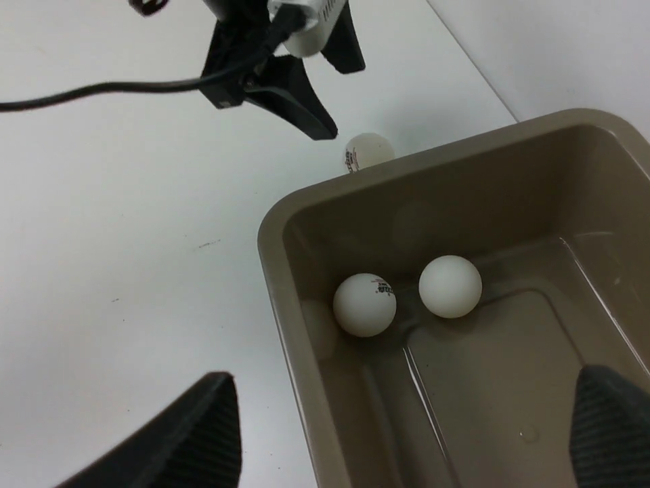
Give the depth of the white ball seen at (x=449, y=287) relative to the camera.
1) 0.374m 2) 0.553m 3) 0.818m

1

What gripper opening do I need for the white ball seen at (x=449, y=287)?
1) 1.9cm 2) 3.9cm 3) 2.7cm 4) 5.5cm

2

